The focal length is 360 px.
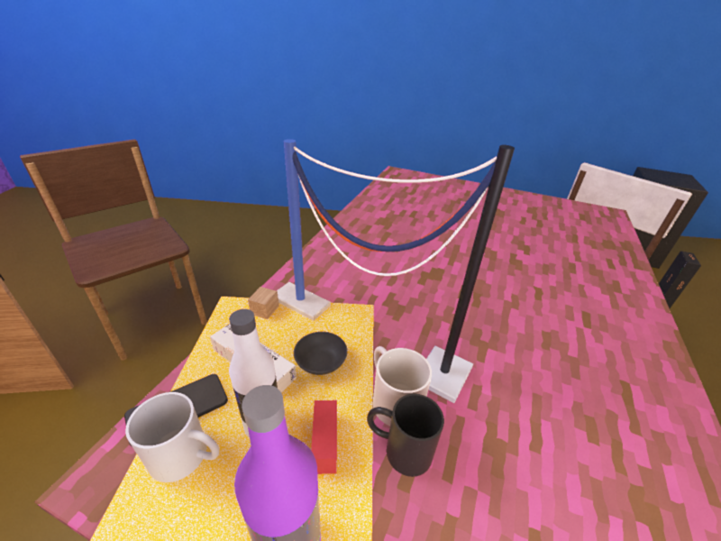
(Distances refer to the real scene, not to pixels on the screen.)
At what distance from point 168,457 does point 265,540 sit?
0.208 meters

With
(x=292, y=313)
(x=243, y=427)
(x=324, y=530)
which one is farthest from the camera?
(x=292, y=313)

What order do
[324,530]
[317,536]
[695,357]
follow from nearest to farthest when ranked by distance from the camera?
[317,536] < [324,530] < [695,357]

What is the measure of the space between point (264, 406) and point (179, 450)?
11.72 inches

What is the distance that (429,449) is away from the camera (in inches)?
19.07

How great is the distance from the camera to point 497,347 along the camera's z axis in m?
0.735

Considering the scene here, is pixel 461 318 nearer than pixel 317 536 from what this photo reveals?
No

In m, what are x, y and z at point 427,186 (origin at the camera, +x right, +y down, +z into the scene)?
(0.261, -0.328, 1.404)

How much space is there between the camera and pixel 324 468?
50.9 cm

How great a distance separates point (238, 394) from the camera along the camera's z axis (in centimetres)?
49.2

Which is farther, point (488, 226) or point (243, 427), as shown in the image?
point (243, 427)

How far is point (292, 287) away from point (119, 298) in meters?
1.691

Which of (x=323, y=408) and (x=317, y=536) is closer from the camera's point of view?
(x=317, y=536)

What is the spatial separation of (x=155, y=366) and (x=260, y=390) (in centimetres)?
167.5

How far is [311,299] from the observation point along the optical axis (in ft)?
2.645

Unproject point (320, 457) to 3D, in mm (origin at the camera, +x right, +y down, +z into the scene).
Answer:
(-55, 256, 494)

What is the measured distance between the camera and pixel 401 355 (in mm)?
604

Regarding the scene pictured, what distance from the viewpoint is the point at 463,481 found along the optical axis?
0.520 metres

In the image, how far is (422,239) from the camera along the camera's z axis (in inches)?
21.63

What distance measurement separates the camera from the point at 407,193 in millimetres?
1339

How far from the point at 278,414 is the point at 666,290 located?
7.074 ft

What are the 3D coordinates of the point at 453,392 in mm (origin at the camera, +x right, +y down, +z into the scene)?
(162, 212, 625)

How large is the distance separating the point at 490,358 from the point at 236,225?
2.421 m
